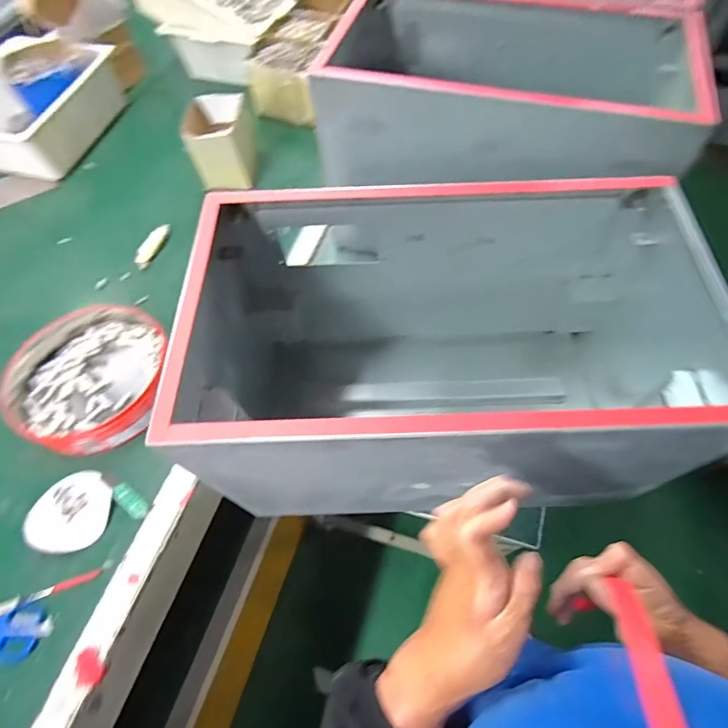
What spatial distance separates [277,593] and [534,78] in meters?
1.319

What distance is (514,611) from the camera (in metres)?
0.269

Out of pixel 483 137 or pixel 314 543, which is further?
pixel 314 543

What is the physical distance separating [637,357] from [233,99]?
3.086ft

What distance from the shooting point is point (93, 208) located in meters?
1.010

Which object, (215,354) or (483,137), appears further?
(483,137)

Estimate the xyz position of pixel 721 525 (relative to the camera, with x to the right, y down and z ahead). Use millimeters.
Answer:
(1188, 539, 1322)

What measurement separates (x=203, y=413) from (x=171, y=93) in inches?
42.12

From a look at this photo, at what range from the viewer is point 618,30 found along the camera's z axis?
2.271 ft

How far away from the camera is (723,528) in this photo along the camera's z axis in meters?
1.316

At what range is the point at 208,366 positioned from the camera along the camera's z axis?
0.522 metres

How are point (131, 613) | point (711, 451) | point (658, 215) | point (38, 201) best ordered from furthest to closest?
point (38, 201), point (131, 613), point (658, 215), point (711, 451)

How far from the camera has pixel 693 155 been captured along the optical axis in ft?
1.726

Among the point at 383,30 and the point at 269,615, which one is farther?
the point at 269,615

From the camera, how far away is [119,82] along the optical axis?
1.141 metres

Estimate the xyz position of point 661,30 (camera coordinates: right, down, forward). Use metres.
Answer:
(0.468, -0.519, 0.677)

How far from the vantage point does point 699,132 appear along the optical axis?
48.2 cm

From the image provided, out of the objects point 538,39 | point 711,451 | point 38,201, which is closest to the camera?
point 711,451

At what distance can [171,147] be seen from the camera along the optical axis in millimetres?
1104

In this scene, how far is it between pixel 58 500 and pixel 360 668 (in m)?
0.570

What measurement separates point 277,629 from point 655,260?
118.5cm

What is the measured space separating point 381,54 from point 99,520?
3.042ft

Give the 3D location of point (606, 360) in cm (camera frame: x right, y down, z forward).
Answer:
(37.9, -0.3, 64.9)
